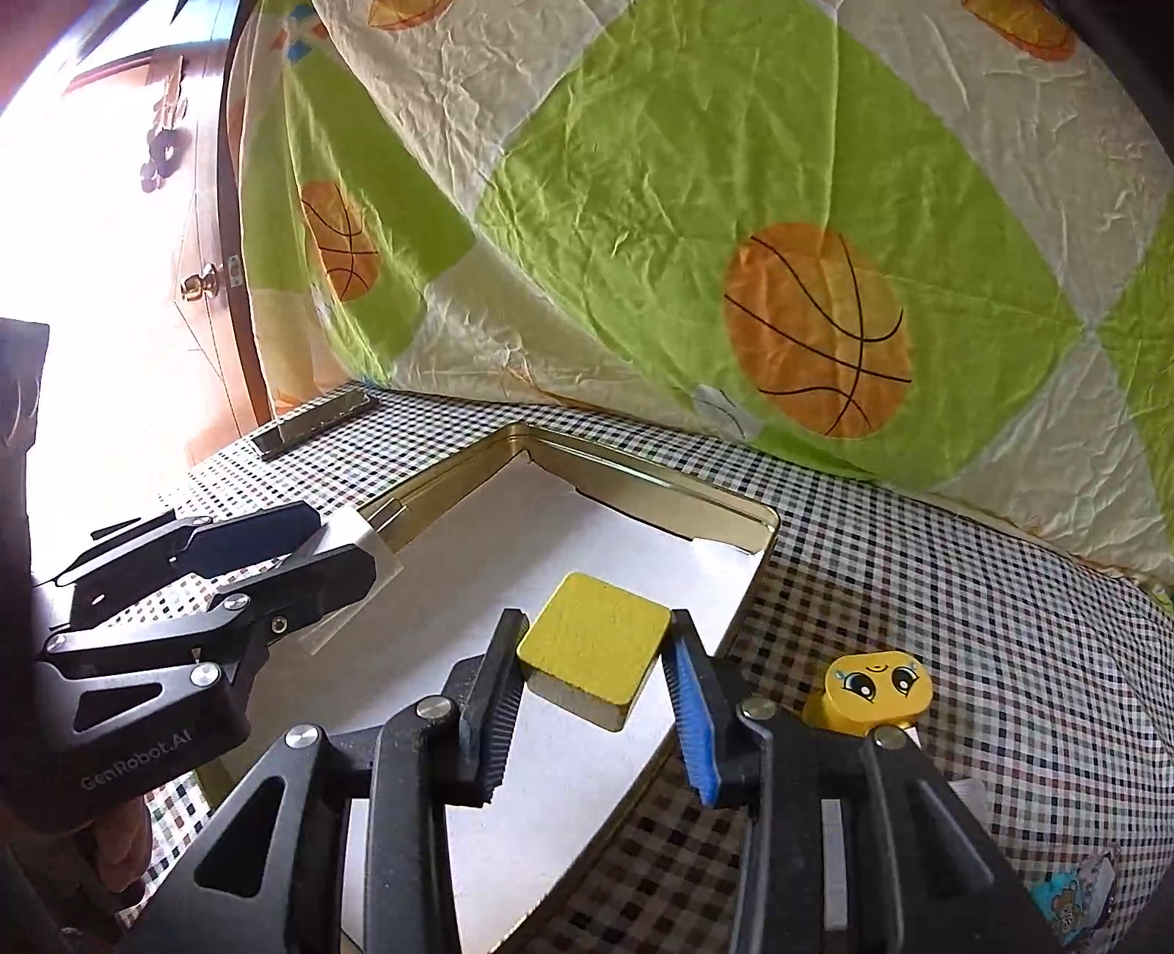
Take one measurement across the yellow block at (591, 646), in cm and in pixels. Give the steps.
Real span ≈ 3.0 cm
Endpoints: (535, 618), (649, 675)
Span in the image = sqrt((649 - 535)^2 + (675 - 618)^2) = 127 px
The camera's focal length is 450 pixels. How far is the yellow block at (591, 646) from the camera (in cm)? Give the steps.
Distance from the camera = focal length * real span / span in the image = 450 * 3.0 / 127 = 10.6 cm
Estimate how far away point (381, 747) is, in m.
0.064
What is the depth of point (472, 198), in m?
0.334
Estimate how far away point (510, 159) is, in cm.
29.3
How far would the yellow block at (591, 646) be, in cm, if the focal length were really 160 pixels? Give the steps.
Distance from the camera = focal length * real span / span in the image = 160 * 3.0 / 127 = 3.8 cm
